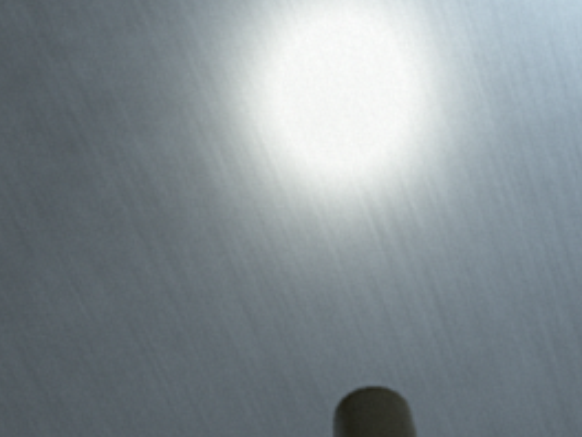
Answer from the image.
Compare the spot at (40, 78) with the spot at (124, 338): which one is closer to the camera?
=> the spot at (40, 78)
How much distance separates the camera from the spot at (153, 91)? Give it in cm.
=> 24.4 centimeters
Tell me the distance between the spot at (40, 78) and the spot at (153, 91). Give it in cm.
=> 2.5 centimeters
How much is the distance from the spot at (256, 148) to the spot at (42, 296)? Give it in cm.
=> 7.0 centimeters
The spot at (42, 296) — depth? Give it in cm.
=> 27.8 centimeters
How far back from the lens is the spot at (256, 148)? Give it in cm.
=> 24.9 centimeters
